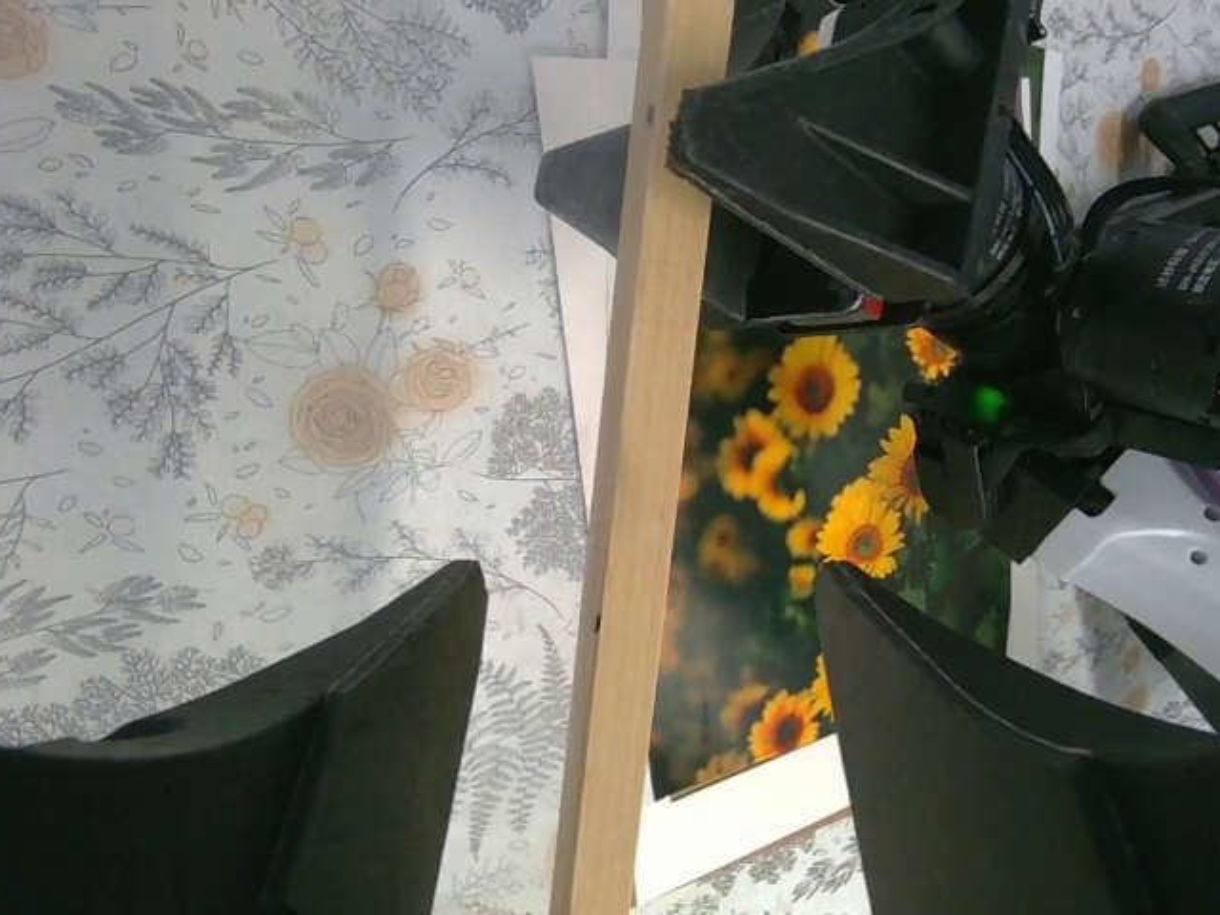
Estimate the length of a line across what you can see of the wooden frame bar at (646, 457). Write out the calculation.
Real span ~ 1.9 cm
Edge pixels: (599, 453), (679, 461)
Span in the image = sqrt((679 - 599)**2 + (461 - 453)**2) = 80 px
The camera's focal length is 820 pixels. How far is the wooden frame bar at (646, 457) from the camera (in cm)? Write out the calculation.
Distance from the camera = focal length * real span / span in the image = 820 * 1.9 / 80 = 19.5 cm
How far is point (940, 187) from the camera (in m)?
0.190
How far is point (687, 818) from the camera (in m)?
0.423
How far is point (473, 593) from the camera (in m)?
0.138
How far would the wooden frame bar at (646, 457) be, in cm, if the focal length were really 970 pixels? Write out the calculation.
Distance from the camera = focal length * real span / span in the image = 970 * 1.9 / 80 = 23.0 cm
